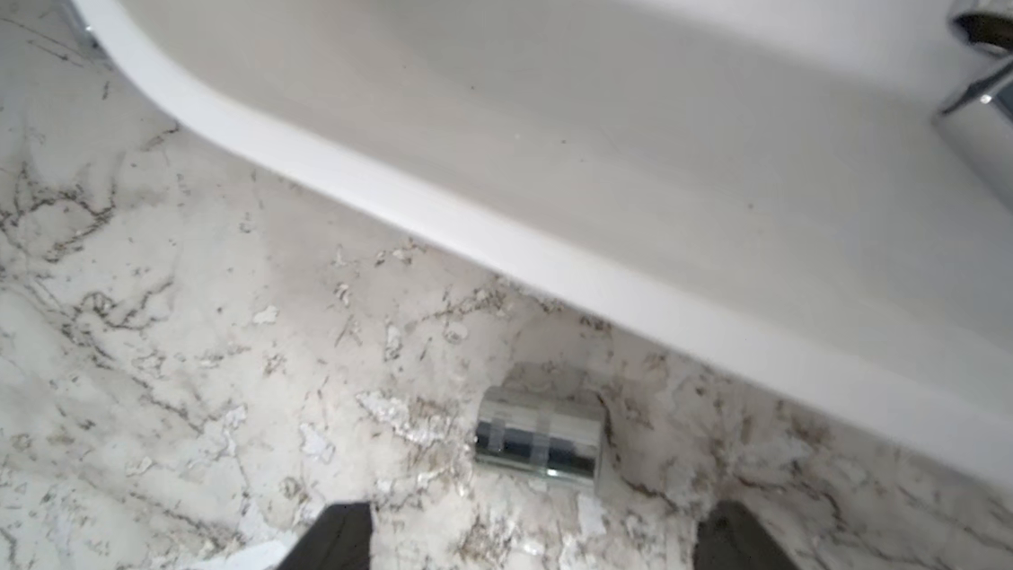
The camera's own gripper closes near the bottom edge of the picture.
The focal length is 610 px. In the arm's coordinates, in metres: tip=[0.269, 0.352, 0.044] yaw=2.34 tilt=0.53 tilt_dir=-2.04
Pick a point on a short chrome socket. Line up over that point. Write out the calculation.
Short chrome socket: pixel (536, 436)
Where the gripper would land: (540, 487)
Error right in the picture ≈ -0.001 m
Error up in the picture ≈ 0.009 m
Picture right, in the arm's axes = (cos(yaw), sin(yaw)) = (cos(2.34), sin(2.34)) = (-0.696, 0.718)
Picture up, in the arm's axes = (-sin(yaw), cos(yaw)) = (-0.718, -0.696)
Move = error right × picture right + error up × picture up = -0.001 × (-0.696, 0.718) + 0.009 × (-0.718, -0.696) = (-0.006, -0.007) m
Goal = tip + move = (0.269, 0.352) + (-0.006, -0.007) = (0.263, 0.345) m
Length of the move = √((-0.006)² + (-0.007)²) = 0.009 m
Lined up before moving (within 0.02 m)? 0.009 < 0.02, so yes
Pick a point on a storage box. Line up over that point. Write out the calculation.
Storage box: pixel (303, 175)
Where the gripper would land: (540, 487)
Error right in the picture ≈ -0.019 m
Error up in the picture ≈ 0.052 m
Picture right, in the arm's axes = (cos(yaw), sin(yaw)) = (cos(2.34), sin(2.34)) = (-0.696, 0.718)
Picture up, in the arm's axes = (-sin(yaw), cos(yaw)) = (-0.718, -0.696)
Move = error right × picture right + error up × picture up = -0.019 × (-0.696, 0.718) + 0.052 × (-0.718, -0.696) = (-0.024, -0.050) m
Goal = tip + move = (0.269, 0.352) + (-0.024, -0.050) = (0.245, 0.302) m
Length of the move = √((-0.024)² + (-0.050)²) = 0.055 m
Lined up before moving (within 0.02 m)? 0.055 ≥ 0.02, so no
